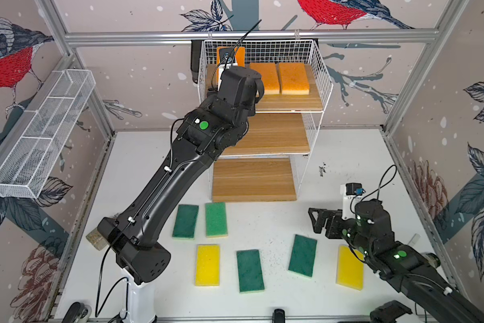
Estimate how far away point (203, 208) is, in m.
0.995
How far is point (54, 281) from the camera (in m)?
0.893
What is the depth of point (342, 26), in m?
0.953
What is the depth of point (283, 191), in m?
1.032
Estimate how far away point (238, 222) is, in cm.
96.2
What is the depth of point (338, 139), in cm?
120.4
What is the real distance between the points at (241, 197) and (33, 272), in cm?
64.0
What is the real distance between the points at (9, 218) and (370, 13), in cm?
118.0
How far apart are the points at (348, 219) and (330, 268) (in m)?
0.223
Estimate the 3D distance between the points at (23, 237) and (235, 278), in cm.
58.9
